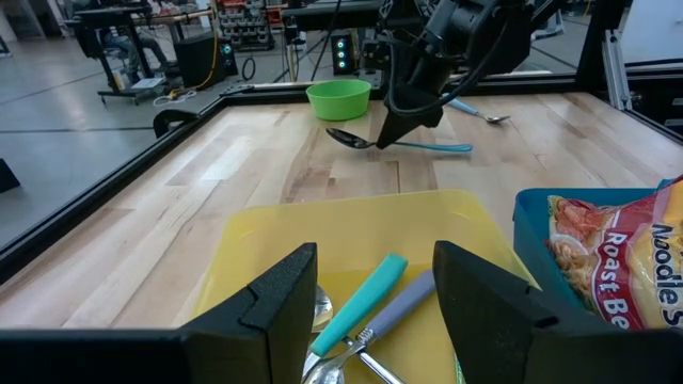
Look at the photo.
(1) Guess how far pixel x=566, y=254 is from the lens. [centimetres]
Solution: 20.7 centimetres
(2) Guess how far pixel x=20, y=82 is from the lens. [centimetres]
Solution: 473.6 centimetres
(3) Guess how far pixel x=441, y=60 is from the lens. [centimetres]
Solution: 39.5 centimetres
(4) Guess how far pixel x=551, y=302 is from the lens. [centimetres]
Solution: 6.7 centimetres
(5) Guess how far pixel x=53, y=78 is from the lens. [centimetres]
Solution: 488.9 centimetres
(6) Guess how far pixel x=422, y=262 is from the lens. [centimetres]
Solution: 28.9 centimetres
